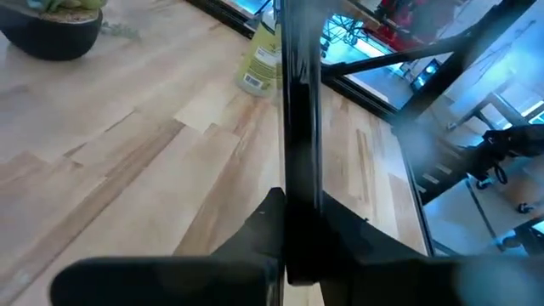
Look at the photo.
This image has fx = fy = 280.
Where along the depth axis is the phone at 299,127, counting from the camera?
A) 8.4 centimeters
B) 4.6 centimeters
C) 15.2 centimeters
D) 27.5 centimeters
=> A)
camera to the spot at 348,285 distance pls
A) 0.7 centimeters
B) 6.5 centimeters
C) 1.5 centimeters
D) 3.1 centimeters
=> B)
Straight-line distance, the phone at 299,127 to the spot at 348,285?
A) 11.8 centimeters
B) 4.5 centimeters
C) 7.3 centimeters
=> B)
What's the camera depth reading for the spot at 250,252?
A) 6.0 centimeters
B) 11.1 centimeters
=> A)
How far away does the spot at 247,235 sit from the point where this was shot?
A) 6.8 centimeters
B) 11.3 centimeters
=> A)
Work out how far the spot at 280,212 is from the camera's viewpoint.
A) 8.3 centimeters
B) 13.5 centimeters
C) 5.2 centimeters
=> A)
